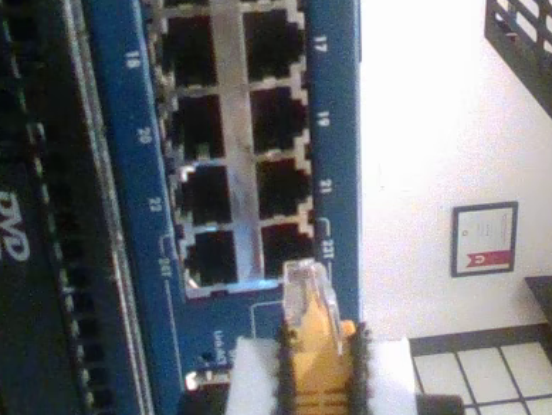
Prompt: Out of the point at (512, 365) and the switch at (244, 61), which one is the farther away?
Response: In terms of distance to the camera, between the point at (512, 365) and the switch at (244, 61) the larger belongs to the point at (512, 365).

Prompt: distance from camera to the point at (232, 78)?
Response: The distance from the camera to the point at (232, 78) is 15.0 centimetres.

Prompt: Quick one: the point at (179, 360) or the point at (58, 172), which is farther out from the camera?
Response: Of the point at (58, 172) and the point at (179, 360), the one sitting further away is the point at (179, 360).

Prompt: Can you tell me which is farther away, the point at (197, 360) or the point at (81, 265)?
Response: Measured from the camera, the farther of the point at (197, 360) and the point at (81, 265) is the point at (197, 360).

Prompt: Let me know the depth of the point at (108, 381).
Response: The point at (108, 381) sits 16.8 centimetres from the camera.

